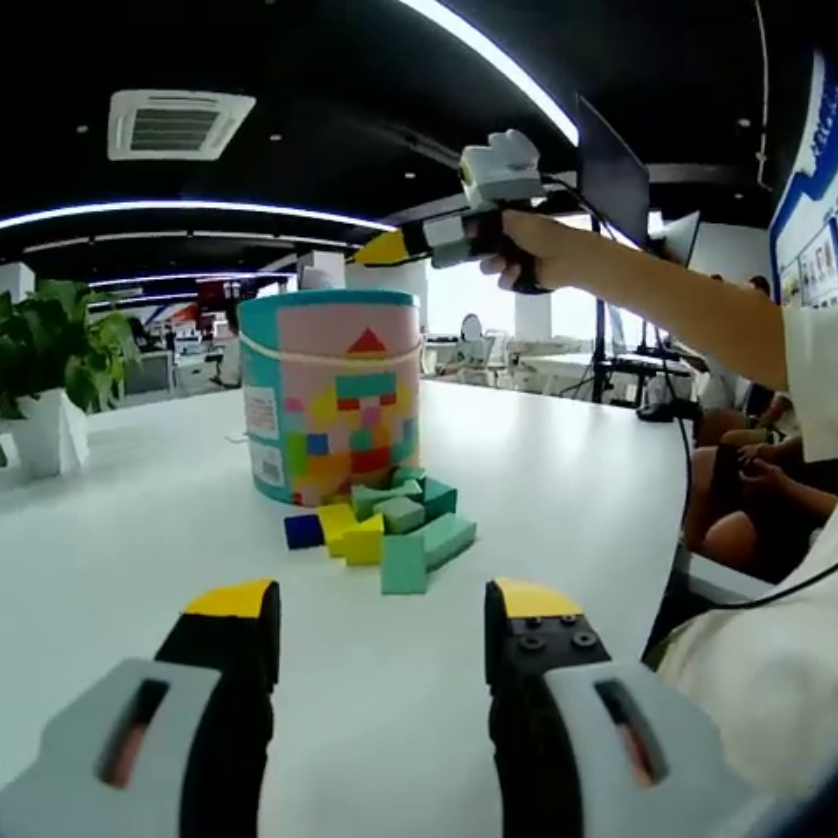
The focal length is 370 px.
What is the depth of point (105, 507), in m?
0.326
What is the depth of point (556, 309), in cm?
440.0
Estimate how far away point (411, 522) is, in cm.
27.4
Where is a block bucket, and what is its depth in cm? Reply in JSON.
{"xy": [327, 357], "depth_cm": 31.0}
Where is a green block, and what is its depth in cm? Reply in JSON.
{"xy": [402, 566], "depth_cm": 23.1}
